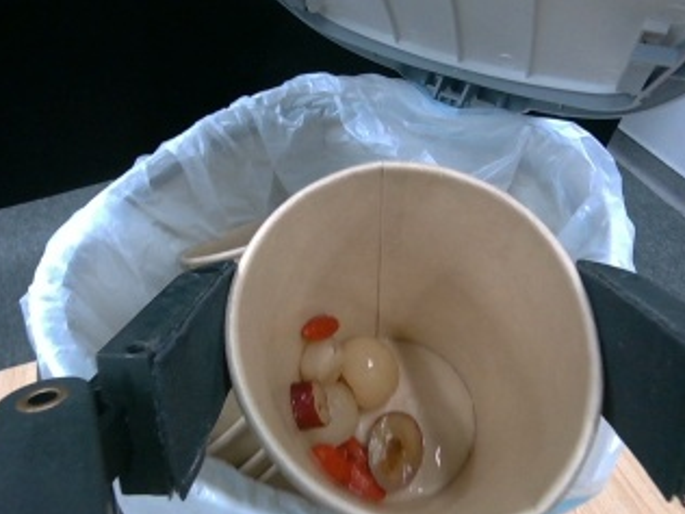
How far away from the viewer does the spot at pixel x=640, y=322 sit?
About 0.076 m.
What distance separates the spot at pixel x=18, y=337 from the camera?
About 1.193 m.
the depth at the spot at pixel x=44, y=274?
About 0.161 m.
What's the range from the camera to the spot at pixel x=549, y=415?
About 0.100 m.
